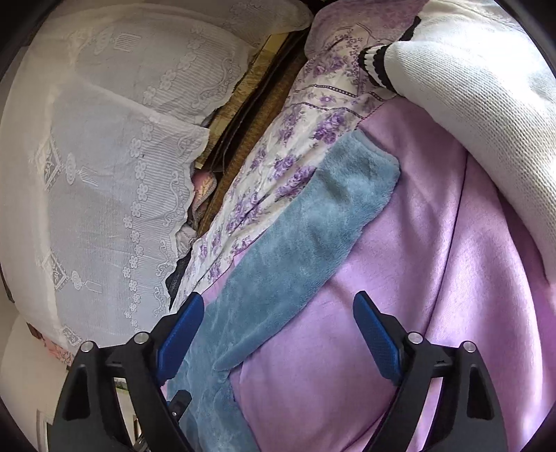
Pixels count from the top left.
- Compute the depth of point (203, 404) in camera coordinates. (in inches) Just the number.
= 9.6
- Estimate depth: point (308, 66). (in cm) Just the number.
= 27.6
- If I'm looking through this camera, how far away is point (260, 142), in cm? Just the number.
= 35.3
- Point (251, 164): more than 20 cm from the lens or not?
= yes
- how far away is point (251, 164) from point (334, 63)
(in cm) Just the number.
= 21.7
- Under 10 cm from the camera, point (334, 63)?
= no
